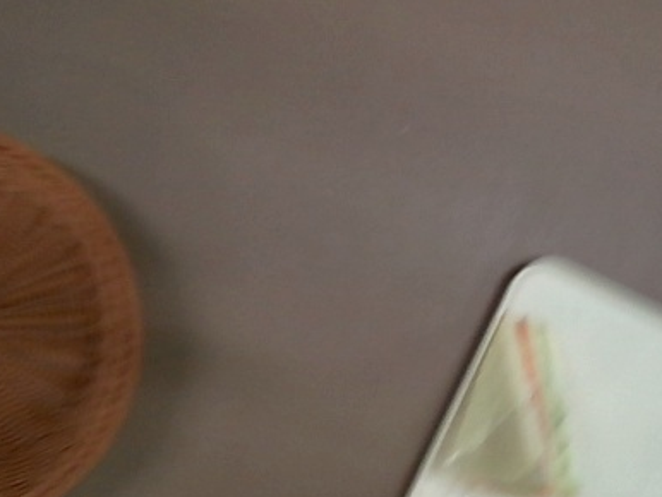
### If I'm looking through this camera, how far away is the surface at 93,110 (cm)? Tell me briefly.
Depth: 51.1 cm.

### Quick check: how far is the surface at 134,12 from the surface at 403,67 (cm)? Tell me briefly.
Around 21.1 cm.

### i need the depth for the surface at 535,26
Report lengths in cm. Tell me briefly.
It's 53.3 cm away.

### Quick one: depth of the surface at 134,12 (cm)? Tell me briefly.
Looks like 51.0 cm.

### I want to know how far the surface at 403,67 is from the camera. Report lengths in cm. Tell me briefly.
Depth: 52.8 cm.

